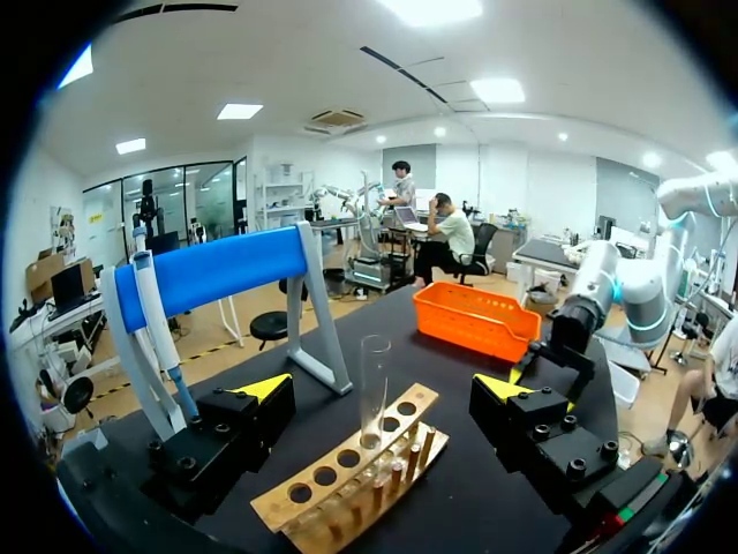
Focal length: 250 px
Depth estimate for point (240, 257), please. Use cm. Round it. Roughly 26 centimeters
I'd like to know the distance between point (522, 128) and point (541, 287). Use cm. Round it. Roughly 287 centimeters
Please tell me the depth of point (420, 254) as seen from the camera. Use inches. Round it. Roughly 101 inches
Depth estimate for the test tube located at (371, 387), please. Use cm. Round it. Roughly 17 centimeters
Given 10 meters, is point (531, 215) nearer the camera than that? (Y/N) Y
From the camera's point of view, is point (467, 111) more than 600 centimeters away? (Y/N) N
